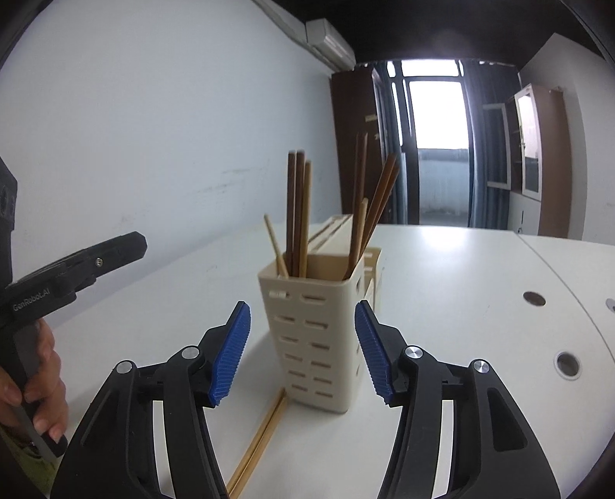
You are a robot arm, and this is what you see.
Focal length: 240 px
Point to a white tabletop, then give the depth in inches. (462, 276), 16 inches
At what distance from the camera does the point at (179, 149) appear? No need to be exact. around 28 inches
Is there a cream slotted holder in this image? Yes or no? yes
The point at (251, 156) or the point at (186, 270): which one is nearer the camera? the point at (186, 270)
